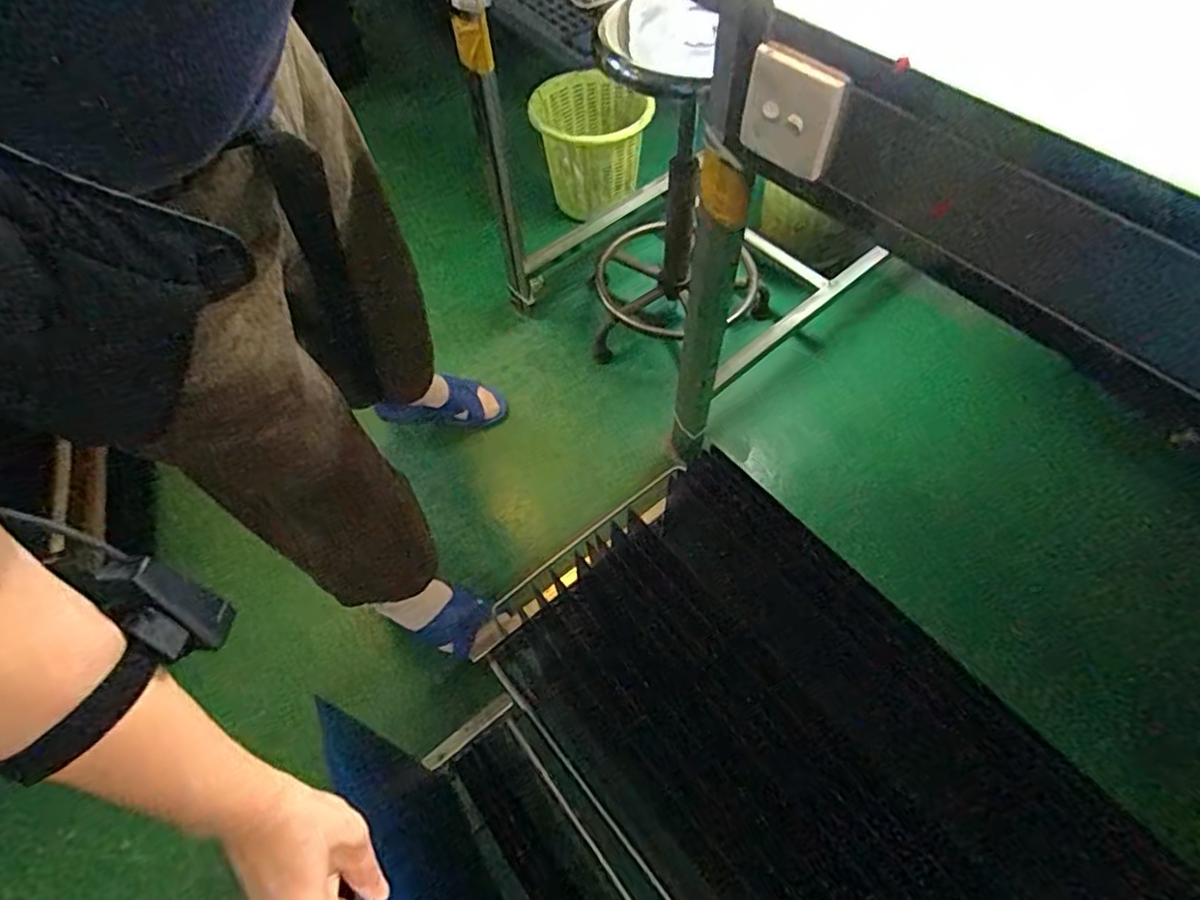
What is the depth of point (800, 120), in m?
0.551
